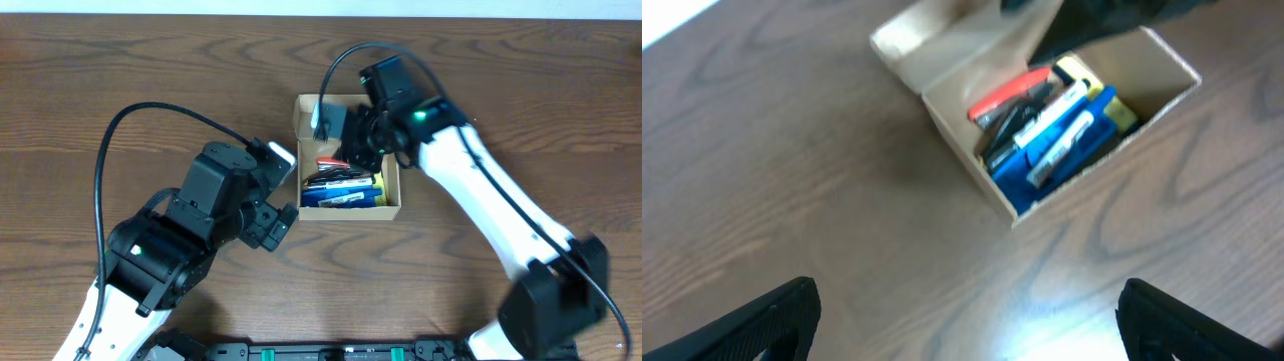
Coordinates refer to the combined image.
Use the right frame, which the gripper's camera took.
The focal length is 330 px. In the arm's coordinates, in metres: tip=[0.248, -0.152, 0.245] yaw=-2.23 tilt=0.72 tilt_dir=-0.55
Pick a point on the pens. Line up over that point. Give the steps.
Pens: at (1062, 143)
Where the gripper would land: (986, 276)
Offset right in the picture: about 0.076 m
Offset up in the picture: about 0.131 m
Picture right, in the arm's axes = (cos(yaw), sin(yaw)) = (cos(-2.23), sin(-2.23)) = (-0.612, -0.790)
Picture up, in the arm's axes = (-sin(yaw), cos(yaw)) = (0.790, -0.612)
Move = offset right * picture right + offset up * picture up = 0.076 * (-0.612, -0.790) + 0.131 * (0.790, -0.612) = (0.057, -0.140) m
New position = tip + move = (0.248, -0.152) + (0.057, -0.140) = (0.305, -0.292) m
Distance to move = sqrt(0.057^2 + (-0.140)^2) = 0.151 m
Lined up before moving (within 0.02 m)? 0.151 >= 0.02, so no
